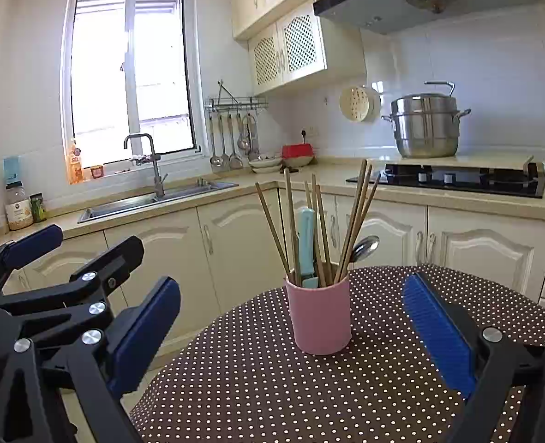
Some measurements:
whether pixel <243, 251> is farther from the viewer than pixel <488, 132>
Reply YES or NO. YES
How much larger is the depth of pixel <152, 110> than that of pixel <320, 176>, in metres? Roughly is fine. 0.3 m
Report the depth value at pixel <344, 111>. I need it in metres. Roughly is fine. 1.6 m
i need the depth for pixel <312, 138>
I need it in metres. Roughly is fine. 1.9 m
